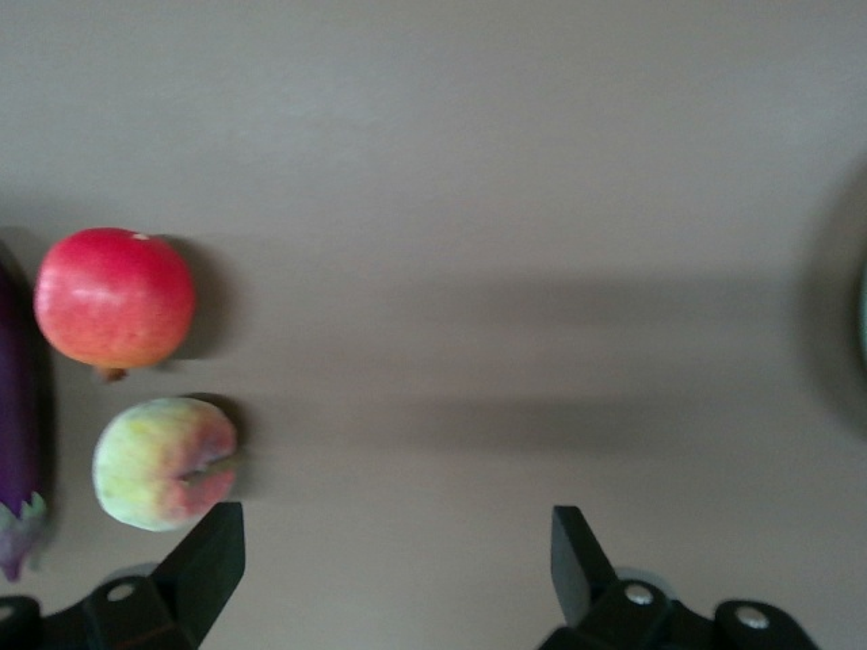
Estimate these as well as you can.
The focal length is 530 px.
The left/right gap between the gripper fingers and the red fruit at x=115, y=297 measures 6 in left.
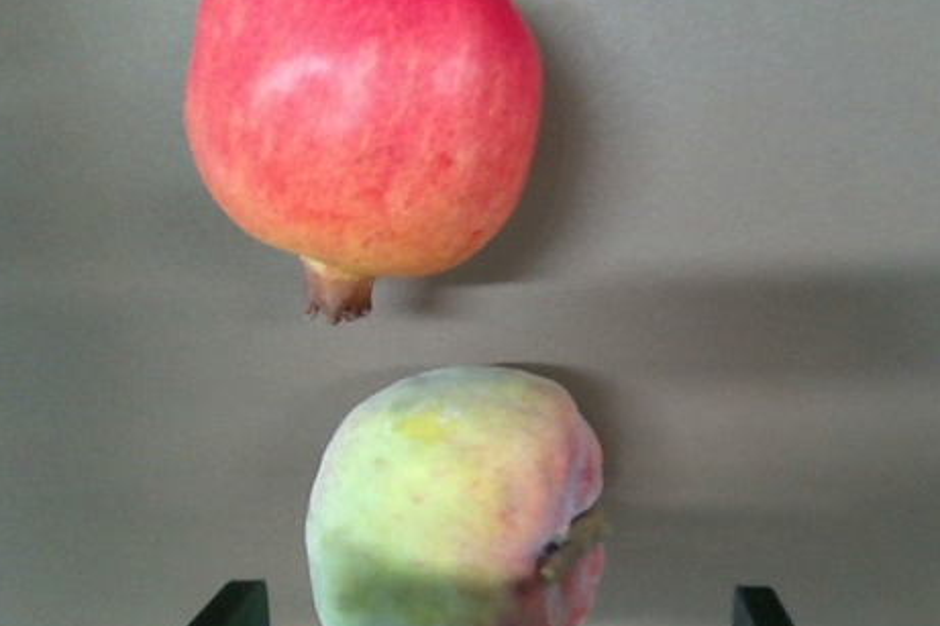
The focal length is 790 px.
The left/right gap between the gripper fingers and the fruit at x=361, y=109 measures 1 in left.
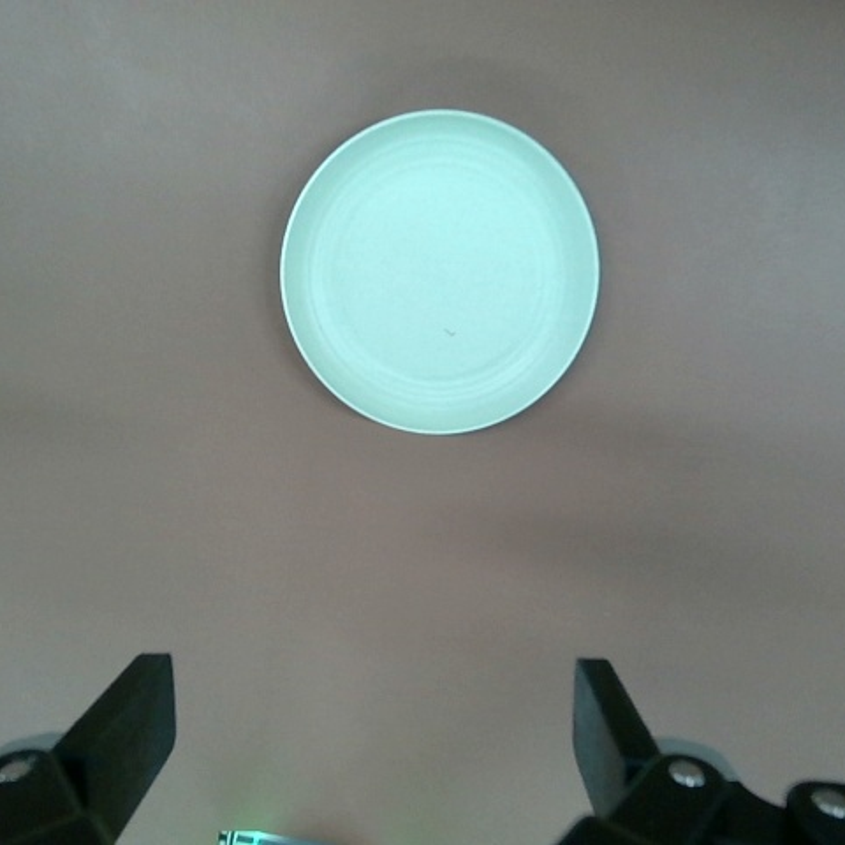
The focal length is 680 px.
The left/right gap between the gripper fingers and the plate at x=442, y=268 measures 1 in right.
